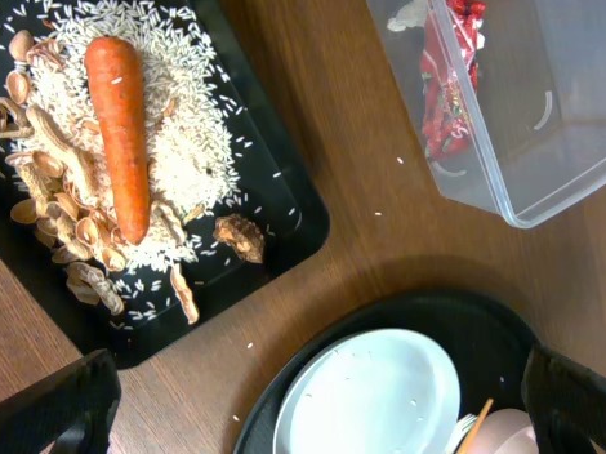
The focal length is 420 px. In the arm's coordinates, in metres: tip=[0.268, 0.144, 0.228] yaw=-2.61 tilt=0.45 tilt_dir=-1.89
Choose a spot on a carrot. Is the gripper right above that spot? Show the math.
Carrot: pixel (112, 58)
Where the gripper would land: (215, 218)
Error right in the picture ≈ -0.060 m
Error up in the picture ≈ 0.103 m
Picture right, in the arm's axes = (cos(yaw), sin(yaw)) = (cos(-2.61), sin(-2.61)) = (-0.862, -0.507)
Picture up, in the arm's axes = (-sin(yaw), cos(yaw)) = (0.507, -0.862)
Move = error right × picture right + error up × picture up = -0.060 × (-0.862, -0.507) + 0.103 × (0.507, -0.862) = (0.104, -0.058) m
Target = tip + move = (0.268, 0.144) + (0.104, -0.058) = (0.372, 0.086) m
Length of the move = √(0.104² + (-0.058)²) = 0.119 m
Lined up (within 0.02 m)? 0.119 ≥ 0.02, so no
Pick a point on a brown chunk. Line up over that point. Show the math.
Brown chunk: pixel (239, 234)
Where the gripper would land: (215, 218)
Error right in the picture ≈ 0.015 m
Error up in the picture ≈ -0.010 m
Picture right, in the arm's axes = (cos(yaw), sin(yaw)) = (cos(-2.61), sin(-2.61)) = (-0.862, -0.507)
Picture up, in the arm's axes = (-sin(yaw), cos(yaw)) = (0.507, -0.862)
Move = error right × picture right + error up × picture up = 0.015 × (-0.862, -0.507) + (-0.010) × (0.507, -0.862) = (-0.018, 0.001) m
Target = tip + move = (0.268, 0.144) + (-0.018, 0.001) = (0.250, 0.145) m
Length of the move = √((-0.018)² + 0.001²) = 0.018 m
Lined up before moving (within 0.02 m)? 0.018 < 0.02, so yes
